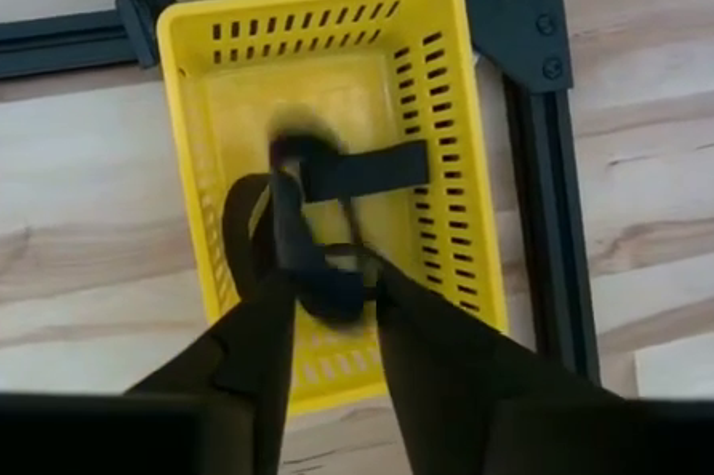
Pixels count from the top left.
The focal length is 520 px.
How far to the side of the end effector does the yellow basket at (460, 149) lie? In cm, please.
=> 5.9 cm to the right.
Tool tip moves 5 cm along its heading. Still short of the yellow basket at (460, 149) afterwards?
=> Yes.
